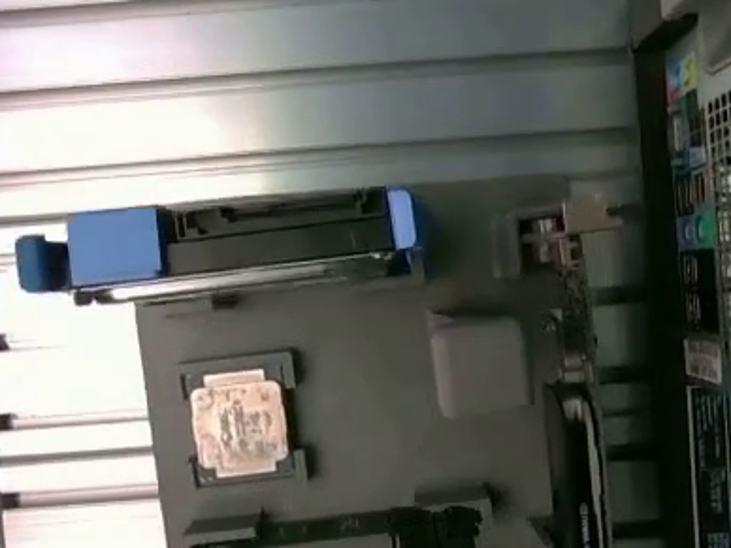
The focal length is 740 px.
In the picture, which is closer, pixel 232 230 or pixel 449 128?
pixel 232 230

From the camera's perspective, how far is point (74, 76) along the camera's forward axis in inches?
14.77

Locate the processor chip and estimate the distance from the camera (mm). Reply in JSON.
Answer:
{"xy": [243, 424], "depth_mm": 348}

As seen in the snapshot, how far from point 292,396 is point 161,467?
2.93 inches

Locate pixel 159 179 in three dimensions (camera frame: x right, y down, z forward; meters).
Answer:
(-0.101, -0.046, 0.372)

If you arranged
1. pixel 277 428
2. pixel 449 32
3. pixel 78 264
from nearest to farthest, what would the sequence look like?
pixel 78 264 < pixel 277 428 < pixel 449 32

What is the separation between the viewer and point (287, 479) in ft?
1.147

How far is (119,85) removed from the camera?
0.375 metres

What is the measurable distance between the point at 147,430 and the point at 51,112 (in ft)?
0.540

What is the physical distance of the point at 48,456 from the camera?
37.3 cm

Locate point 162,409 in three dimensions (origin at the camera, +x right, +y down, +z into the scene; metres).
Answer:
(-0.099, 0.067, 0.364)

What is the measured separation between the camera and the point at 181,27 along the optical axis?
0.374 metres

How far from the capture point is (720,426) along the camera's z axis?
0.345 metres

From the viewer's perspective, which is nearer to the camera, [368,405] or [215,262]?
[215,262]

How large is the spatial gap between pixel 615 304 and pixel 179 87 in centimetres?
24.1

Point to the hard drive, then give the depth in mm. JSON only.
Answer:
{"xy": [240, 243], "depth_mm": 216}

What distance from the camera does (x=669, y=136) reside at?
0.342m

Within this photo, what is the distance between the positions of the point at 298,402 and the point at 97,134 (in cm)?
16.5

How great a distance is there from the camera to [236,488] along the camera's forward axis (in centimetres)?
34.9
